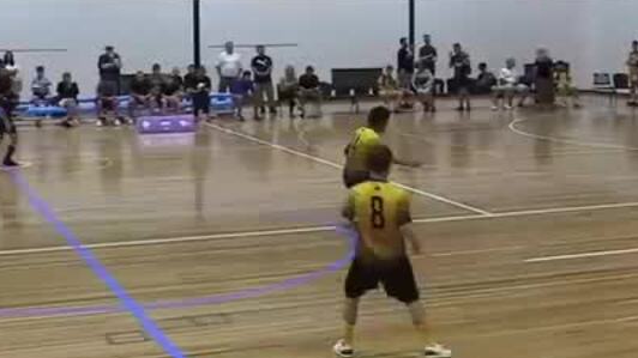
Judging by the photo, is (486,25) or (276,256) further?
(486,25)

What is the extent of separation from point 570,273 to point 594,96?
76.4 ft

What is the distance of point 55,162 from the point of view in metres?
19.5

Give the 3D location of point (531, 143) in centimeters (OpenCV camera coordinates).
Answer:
(398, -68, 2180)

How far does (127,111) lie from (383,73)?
6789mm

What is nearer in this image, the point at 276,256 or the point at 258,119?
the point at 276,256

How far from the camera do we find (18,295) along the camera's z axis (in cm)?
1026

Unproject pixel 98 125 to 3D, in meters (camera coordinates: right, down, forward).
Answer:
(-4.96, -1.22, 26.39)

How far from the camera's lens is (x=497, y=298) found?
999 cm

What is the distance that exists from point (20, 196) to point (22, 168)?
3064 mm

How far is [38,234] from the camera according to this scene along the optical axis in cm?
1306

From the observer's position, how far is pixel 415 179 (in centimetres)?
1727

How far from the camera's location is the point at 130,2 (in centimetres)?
2981

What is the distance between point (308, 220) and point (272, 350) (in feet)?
17.7

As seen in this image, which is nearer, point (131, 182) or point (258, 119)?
point (131, 182)

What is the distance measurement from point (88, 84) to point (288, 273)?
19848 millimetres

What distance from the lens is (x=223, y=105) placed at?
27.5 metres

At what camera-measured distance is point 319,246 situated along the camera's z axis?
12.4 meters

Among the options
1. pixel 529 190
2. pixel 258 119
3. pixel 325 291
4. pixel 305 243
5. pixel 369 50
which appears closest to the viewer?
pixel 325 291

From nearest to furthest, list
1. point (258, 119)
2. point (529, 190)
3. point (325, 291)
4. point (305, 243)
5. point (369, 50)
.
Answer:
point (325, 291) → point (305, 243) → point (529, 190) → point (258, 119) → point (369, 50)

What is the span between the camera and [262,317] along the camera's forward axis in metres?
9.43

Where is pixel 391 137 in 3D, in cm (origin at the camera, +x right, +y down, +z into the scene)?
(141, -82, 2269)

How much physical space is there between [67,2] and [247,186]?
47.9 ft
